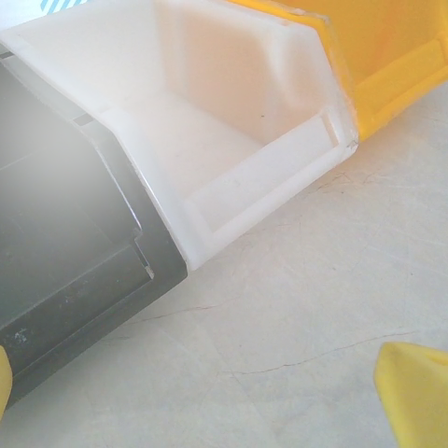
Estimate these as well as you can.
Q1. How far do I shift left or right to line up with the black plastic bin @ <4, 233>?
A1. left by 11.1 cm

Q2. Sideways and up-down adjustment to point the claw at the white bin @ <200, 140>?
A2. right by 0.8 cm and up by 1.1 cm

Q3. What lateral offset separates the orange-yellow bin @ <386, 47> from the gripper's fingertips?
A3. right by 14.7 cm

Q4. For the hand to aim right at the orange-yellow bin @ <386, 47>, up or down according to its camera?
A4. up

